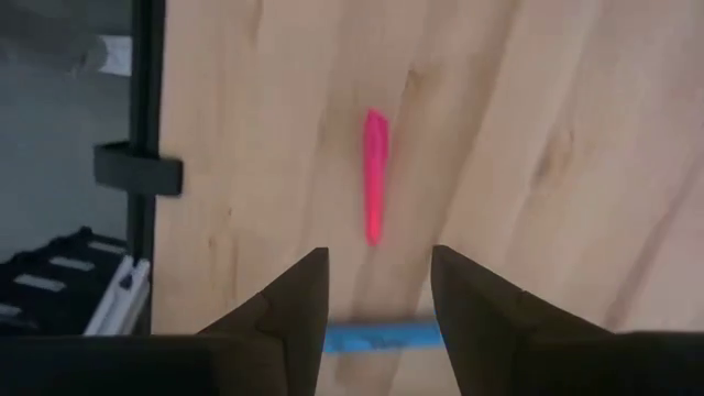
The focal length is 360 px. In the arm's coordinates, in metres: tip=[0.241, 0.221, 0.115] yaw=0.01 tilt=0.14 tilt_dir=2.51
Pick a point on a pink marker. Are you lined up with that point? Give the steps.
Pink marker: pixel (375, 175)
Where the gripper would land: (386, 177)
Gap right in the picture ~ -0.007 m
Gap up in the picture ~ 0.002 m
Picture right, in the arm's axes = (cos(yaw), sin(yaw)) = (cos(0.01), sin(0.01)) = (1.000, 0.010)
Picture up, in the arm's axes = (-sin(yaw), cos(yaw)) = (-0.010, 1.000)
Move = gap right * picture right + gap up * picture up = -0.007 * (1.000, 0.010) + 0.002 * (-0.010, 1.000) = (-0.007, 0.002) m
New position = tip + move = (0.241, 0.221) + (-0.007, 0.002) = (0.234, 0.223) m
Distance to move = sqrt((-0.007)**2 + 0.002**2) = 0.007 m
Lined up (within 0.02 m)? 0.007 < 0.02, so yes
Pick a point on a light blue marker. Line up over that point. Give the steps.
Light blue marker: pixel (378, 332)
Where the gripper would land: (386, 177)
Gap right in the picture ~ -0.002 m
Gap up in the picture ~ -0.110 m
Picture right, in the arm's axes = (cos(yaw), sin(yaw)) = (cos(0.01), sin(0.01)) = (1.000, 0.010)
Picture up, in the arm's axes = (-sin(yaw), cos(yaw)) = (-0.010, 1.000)
Move = gap right * picture right + gap up * picture up = -0.002 * (1.000, 0.010) + (-0.110) * (-0.010, 1.000) = (-0.001, -0.110) m
New position = tip + move = (0.241, 0.221) + (-0.001, -0.110) = (0.240, 0.111) m
Distance to move = sqrt((-0.001)**2 + (-0.110)**2) = 0.110 m
Lined up already (within 0.02 m)? 0.110 >= 0.02, so no
